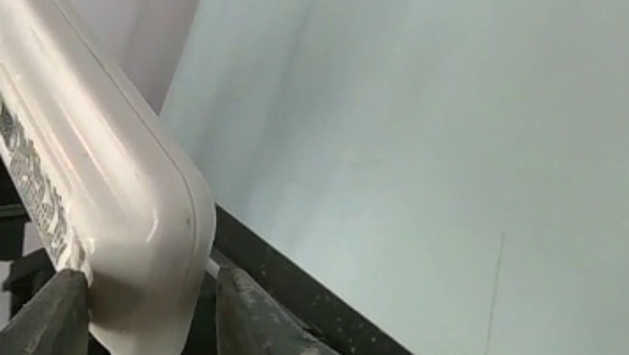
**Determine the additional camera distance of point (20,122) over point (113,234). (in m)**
0.025m

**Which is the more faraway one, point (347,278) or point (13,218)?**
point (347,278)

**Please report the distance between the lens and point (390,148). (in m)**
0.441m

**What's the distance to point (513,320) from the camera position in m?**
0.350m

